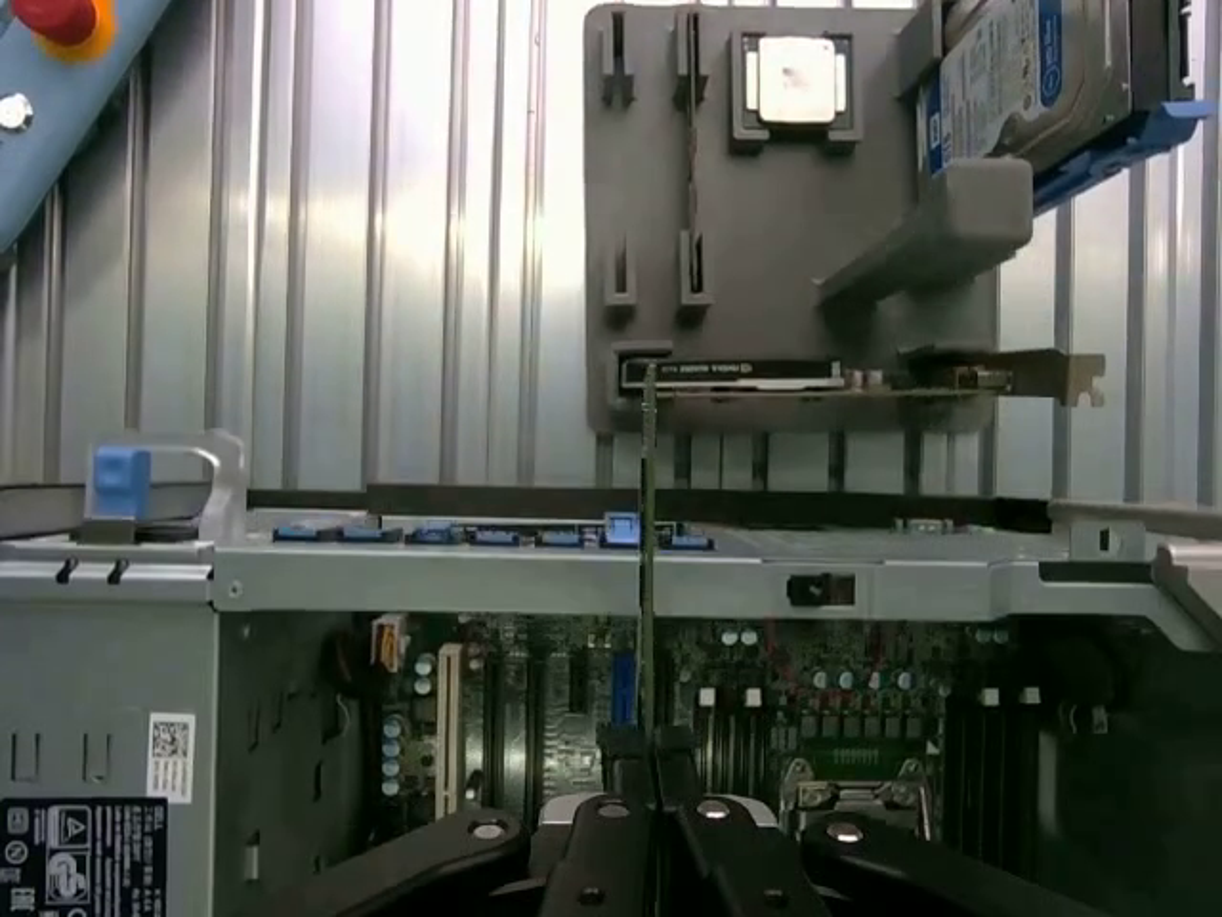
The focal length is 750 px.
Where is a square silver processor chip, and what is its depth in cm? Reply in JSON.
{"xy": [799, 77], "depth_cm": 36.7}
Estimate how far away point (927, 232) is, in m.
0.260
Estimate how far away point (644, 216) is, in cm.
37.6
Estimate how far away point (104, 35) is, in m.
0.336
